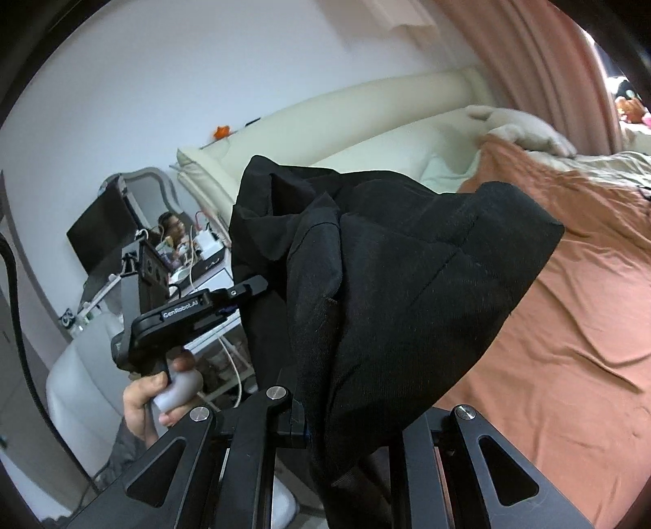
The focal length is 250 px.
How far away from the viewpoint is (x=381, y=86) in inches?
38.98

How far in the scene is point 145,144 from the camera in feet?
2.41

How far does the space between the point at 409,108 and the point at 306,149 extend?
65.0 centimetres

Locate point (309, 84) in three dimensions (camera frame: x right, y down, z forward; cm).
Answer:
(-10.2, -96.7, 96.1)

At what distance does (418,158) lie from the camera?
1.03 meters

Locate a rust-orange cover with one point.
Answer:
(570,326)

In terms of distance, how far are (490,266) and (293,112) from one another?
3.678 feet

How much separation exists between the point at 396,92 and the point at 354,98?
0.903 feet

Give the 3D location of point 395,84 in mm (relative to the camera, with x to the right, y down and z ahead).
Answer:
(351, -1047, 1011)

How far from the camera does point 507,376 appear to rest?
271 millimetres

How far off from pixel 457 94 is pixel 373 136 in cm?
83.6

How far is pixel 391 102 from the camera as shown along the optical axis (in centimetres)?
102.7

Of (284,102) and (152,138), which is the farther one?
(284,102)

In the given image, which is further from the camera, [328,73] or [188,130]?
[328,73]

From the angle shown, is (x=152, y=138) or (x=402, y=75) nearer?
(x=152, y=138)

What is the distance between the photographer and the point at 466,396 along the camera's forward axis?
280 millimetres

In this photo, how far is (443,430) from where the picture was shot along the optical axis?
66 millimetres

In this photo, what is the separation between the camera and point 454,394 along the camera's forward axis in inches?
11.50
